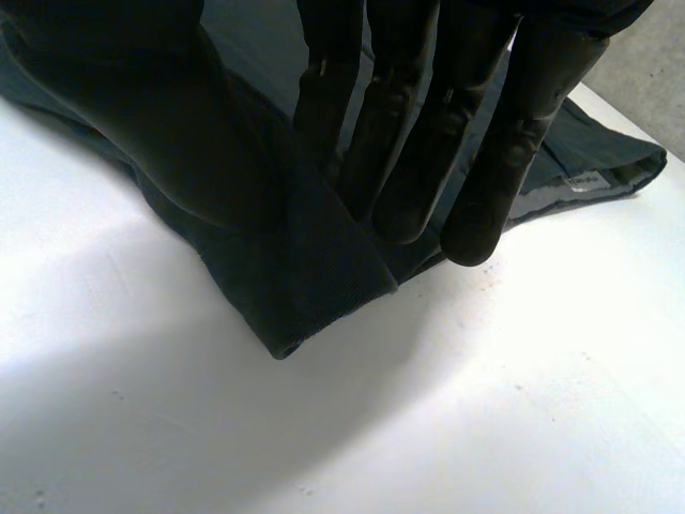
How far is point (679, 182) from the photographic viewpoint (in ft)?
1.518

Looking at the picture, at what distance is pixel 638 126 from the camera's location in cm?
59.2

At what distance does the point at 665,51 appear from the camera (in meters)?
0.556

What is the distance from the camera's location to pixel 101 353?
151mm

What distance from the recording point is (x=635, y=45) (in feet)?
1.893

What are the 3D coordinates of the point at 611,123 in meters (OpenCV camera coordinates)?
(0.364, -0.173, 0.557)

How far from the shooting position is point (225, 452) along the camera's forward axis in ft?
0.464

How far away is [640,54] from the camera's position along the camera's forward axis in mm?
575

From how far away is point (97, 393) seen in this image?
5.63 inches

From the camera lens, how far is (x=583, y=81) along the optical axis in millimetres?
631
